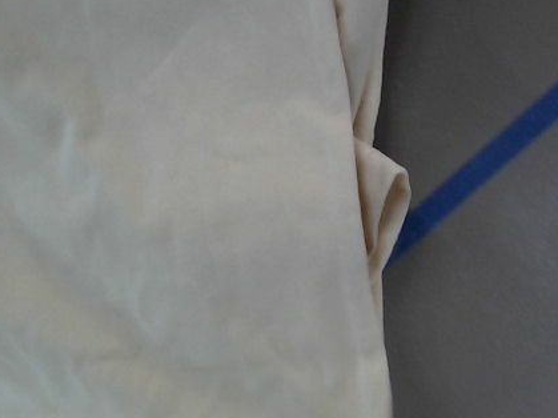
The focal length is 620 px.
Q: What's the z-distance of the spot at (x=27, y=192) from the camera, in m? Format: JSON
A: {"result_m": 0.222}
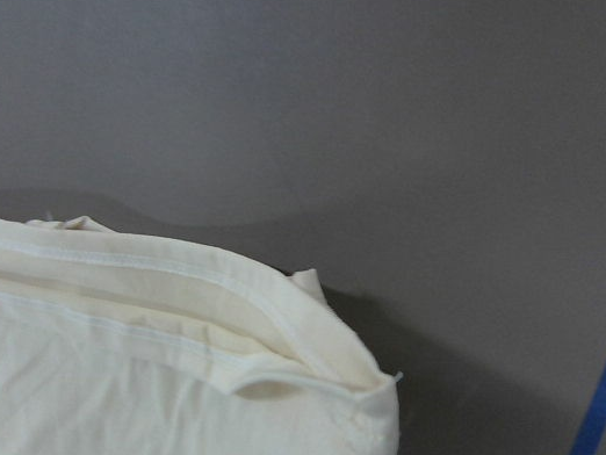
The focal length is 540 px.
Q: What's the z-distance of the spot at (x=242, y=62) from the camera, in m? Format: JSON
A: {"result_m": 0.270}
